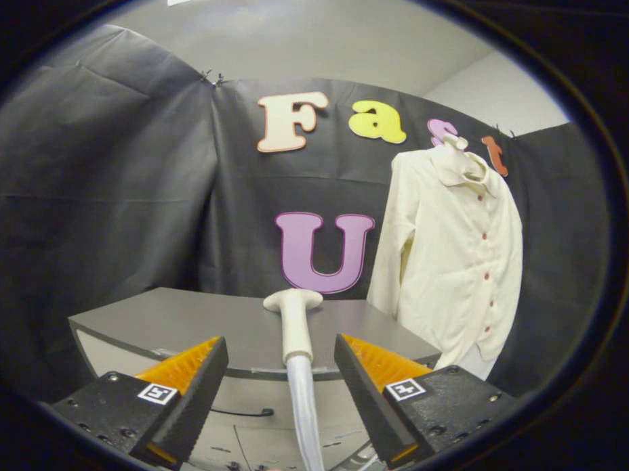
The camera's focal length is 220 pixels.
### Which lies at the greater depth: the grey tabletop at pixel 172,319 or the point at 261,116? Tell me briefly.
The point at 261,116 is further away.

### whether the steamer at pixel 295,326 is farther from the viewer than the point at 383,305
No.

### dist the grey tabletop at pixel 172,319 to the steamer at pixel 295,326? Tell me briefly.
Around 202 mm, point to point.

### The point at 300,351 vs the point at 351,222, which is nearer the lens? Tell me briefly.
The point at 300,351 is closer.

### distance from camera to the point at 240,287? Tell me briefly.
It's about 674 mm away.

